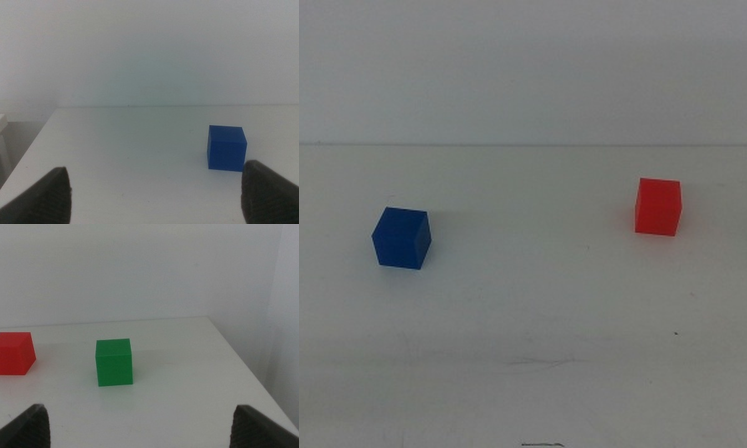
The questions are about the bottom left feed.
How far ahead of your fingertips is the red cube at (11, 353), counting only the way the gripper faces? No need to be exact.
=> 13 in.
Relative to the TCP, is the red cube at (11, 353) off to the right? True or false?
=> False.
